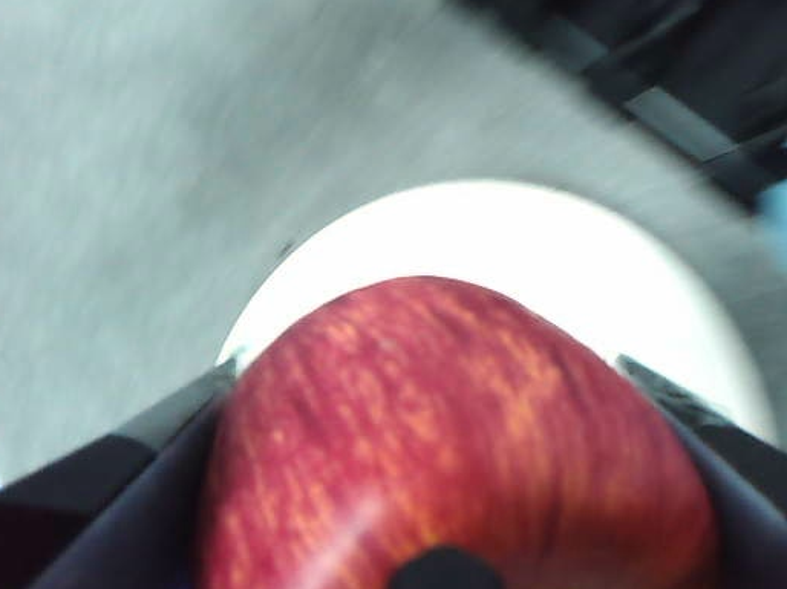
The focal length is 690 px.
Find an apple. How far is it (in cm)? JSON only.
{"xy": [423, 415], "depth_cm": 7.8}
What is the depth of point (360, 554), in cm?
7.0
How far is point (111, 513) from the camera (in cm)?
8.2
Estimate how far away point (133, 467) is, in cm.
8.8
